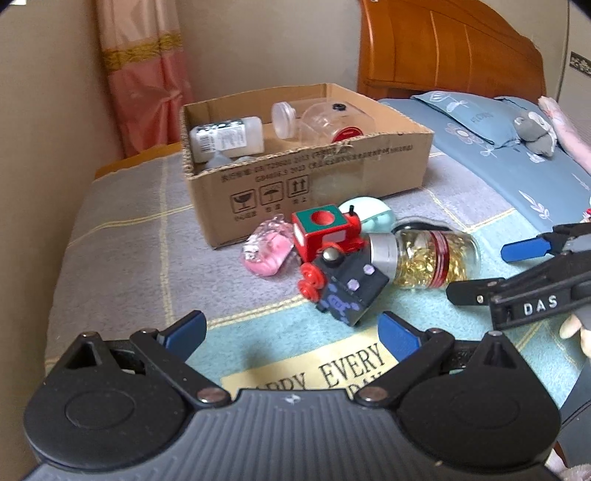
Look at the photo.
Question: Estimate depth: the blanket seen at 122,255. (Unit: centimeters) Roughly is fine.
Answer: Maybe 23 centimeters.

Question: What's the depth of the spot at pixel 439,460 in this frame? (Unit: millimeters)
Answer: I'd estimate 37 millimeters.

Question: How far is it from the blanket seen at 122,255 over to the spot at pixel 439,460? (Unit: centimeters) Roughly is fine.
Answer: My estimate is 27 centimeters.

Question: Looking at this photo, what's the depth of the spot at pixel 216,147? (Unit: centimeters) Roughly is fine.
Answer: Roughly 28 centimeters.

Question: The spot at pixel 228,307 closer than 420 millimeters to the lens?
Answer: yes

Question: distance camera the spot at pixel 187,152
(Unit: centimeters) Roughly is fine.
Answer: Looks like 21 centimeters.

